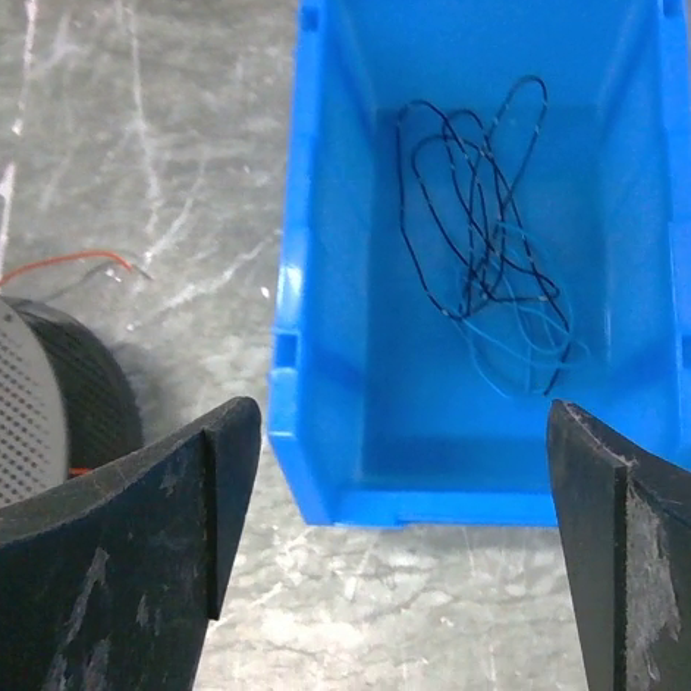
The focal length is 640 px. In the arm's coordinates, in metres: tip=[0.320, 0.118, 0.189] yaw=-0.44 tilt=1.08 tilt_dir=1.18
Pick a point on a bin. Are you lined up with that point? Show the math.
Bin: pixel (300, 280)
Going straight down, the gripper lands at: (449, 447)
Gap right in the image ≈ -0.047 m
Gap up in the image ≈ 0.055 m
Image right, in the arm's axes = (cos(yaw), sin(yaw)) = (cos(-0.44), sin(-0.44)) = (0.905, -0.426)
Image up, in the arm's axes = (-sin(yaw), cos(yaw)) = (0.426, 0.905)
Move = gap right × image right + gap up × image up = -0.047 × (0.905, -0.426) + 0.055 × (0.426, 0.905) = (-0.019, 0.070) m
Goal = tip + move = (0.320, 0.118) + (-0.019, 0.070) = (0.301, 0.188) m
Distance to move = √((-0.019)² + 0.070²) = 0.073 m
Lined up (within 0.02 m)? 0.073 ≥ 0.02, so no
